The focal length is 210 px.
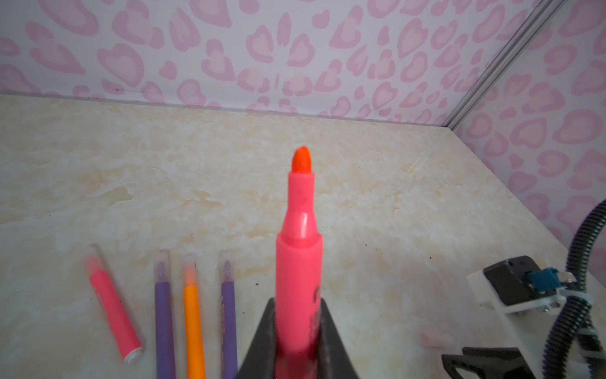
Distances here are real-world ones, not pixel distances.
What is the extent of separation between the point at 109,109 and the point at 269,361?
0.53 m

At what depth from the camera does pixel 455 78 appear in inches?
23.76

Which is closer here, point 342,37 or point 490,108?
point 342,37

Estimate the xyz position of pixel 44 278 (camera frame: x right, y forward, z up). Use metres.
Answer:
(-0.272, 0.229, -0.091)

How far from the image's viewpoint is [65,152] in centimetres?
33.1

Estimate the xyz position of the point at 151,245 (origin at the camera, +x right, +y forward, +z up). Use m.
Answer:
(-0.186, 0.274, -0.068)

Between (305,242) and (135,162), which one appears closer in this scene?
(305,242)

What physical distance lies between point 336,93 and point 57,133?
1.842ft

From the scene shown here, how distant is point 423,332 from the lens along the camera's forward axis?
283mm

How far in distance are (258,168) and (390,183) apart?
27.9 centimetres

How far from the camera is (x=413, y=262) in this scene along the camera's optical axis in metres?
0.34

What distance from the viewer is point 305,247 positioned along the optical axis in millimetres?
61

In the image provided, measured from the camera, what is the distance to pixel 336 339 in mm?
62

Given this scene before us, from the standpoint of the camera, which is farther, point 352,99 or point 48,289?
point 352,99

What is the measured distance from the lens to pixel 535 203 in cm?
53.7

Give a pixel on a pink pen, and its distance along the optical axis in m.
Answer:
[298,249], 0.061 m

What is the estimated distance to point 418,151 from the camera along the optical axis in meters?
0.56

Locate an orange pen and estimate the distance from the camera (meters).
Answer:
(194, 327), 0.223 meters

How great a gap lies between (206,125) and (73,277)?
0.30 metres
